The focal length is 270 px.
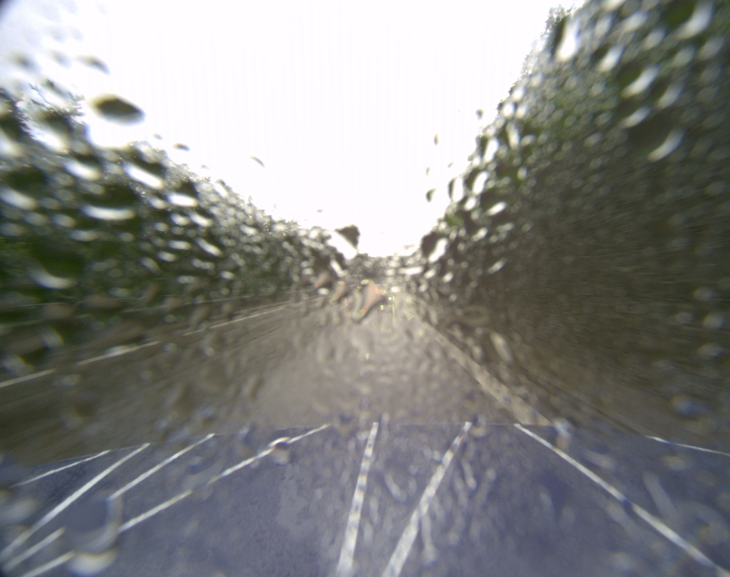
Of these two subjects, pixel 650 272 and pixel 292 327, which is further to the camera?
pixel 292 327

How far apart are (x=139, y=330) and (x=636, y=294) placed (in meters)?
12.6

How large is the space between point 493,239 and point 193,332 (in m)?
11.1

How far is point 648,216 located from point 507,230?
4.44m

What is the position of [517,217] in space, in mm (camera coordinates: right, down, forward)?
(4299, -1999, 7546)

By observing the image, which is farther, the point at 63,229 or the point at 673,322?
the point at 63,229

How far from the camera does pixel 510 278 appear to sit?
7.02m

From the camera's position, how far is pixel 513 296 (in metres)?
6.69

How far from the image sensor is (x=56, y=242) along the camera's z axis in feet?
49.6

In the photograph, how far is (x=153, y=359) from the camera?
6.77 metres

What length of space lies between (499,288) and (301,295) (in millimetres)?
21875

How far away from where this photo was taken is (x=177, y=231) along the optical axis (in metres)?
32.2

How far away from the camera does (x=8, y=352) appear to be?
624 centimetres

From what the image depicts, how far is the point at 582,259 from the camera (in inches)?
181

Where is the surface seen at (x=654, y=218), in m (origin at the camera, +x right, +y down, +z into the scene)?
(3.85, -0.93, 3.48)

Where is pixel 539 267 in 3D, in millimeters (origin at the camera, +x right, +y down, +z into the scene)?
(3847, -458, 5903)

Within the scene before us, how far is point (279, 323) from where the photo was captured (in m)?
11.7

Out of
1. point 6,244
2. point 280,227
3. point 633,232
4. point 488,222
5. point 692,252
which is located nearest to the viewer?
point 692,252

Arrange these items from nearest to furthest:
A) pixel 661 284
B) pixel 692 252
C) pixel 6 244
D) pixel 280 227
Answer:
1. pixel 692 252
2. pixel 661 284
3. pixel 6 244
4. pixel 280 227

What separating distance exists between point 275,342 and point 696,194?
28.7 ft

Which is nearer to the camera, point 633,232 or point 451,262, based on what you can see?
point 633,232

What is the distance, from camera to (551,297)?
5.18m

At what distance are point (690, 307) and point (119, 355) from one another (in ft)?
35.4
